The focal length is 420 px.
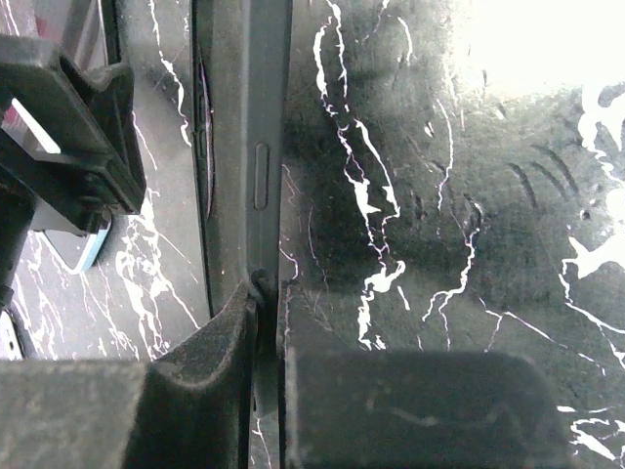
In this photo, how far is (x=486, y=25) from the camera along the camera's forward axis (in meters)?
0.15

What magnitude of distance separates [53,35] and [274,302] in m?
0.26

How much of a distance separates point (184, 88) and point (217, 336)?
173mm

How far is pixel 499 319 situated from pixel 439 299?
0.02 m

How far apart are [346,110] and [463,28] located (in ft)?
0.17

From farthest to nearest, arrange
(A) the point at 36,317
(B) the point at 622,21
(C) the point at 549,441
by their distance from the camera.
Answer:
(A) the point at 36,317 > (B) the point at 622,21 > (C) the point at 549,441

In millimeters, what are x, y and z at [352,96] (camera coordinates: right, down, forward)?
(16, -58, 178)

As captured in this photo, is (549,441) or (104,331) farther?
(104,331)

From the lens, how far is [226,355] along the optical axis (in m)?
0.08

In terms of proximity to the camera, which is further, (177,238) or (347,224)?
(177,238)

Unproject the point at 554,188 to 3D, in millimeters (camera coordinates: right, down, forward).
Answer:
(84, -16, 150)

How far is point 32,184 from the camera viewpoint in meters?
0.15

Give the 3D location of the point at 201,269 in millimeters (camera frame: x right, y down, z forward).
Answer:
(-68, 21, 256)

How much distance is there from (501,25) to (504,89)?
21mm

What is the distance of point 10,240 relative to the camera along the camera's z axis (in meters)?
0.15

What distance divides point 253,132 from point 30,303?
411mm

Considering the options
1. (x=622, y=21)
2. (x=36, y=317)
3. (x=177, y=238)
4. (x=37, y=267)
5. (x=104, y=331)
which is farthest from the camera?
(x=36, y=317)

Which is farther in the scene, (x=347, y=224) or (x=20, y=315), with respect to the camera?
(x=20, y=315)

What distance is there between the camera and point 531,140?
0.15m

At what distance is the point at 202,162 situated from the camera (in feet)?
0.77

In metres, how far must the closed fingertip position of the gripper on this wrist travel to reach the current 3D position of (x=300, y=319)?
0.05

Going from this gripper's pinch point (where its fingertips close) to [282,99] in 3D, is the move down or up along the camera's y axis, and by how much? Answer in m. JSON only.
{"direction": "up", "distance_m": 0.050}

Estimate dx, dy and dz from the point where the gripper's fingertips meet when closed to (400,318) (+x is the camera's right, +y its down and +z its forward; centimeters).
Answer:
(5.5, 1.9, 4.6)

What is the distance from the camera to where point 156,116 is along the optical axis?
0.24 metres

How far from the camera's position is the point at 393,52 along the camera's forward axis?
0.17 meters

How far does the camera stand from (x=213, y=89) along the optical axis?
216 millimetres

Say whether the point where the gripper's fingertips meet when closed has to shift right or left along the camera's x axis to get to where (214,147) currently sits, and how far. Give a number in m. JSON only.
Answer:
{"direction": "left", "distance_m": 0.038}
